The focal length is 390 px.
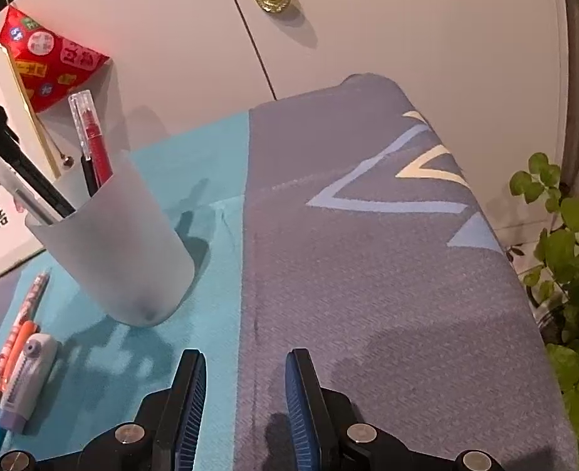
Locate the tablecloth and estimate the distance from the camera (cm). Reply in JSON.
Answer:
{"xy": [376, 271], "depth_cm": 21.3}

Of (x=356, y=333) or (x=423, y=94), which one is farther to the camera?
(x=423, y=94)

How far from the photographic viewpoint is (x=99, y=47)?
531 millimetres

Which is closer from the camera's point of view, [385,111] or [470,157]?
[385,111]

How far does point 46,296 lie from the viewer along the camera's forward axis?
293mm

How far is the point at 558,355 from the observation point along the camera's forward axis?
333 mm

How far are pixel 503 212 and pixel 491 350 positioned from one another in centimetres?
68.9

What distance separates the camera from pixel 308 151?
32.6 centimetres

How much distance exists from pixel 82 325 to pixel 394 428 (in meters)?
0.227

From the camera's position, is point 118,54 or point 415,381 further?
point 118,54

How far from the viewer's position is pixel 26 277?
326 millimetres

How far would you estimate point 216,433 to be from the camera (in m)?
0.166

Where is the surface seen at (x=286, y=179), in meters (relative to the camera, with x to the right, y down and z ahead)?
(-0.002, -0.044, 0.304)

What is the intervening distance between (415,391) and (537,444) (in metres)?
0.063

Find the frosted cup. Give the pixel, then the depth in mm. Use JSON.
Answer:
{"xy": [125, 245], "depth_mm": 198}

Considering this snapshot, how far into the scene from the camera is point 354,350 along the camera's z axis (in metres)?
0.181

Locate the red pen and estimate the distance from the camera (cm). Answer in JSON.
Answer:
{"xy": [93, 140], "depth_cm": 20.6}

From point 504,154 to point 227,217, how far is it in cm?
59.8

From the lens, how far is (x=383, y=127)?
12.55 inches

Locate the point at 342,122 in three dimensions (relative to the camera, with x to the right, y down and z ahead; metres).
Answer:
(0.051, -0.105, 0.347)
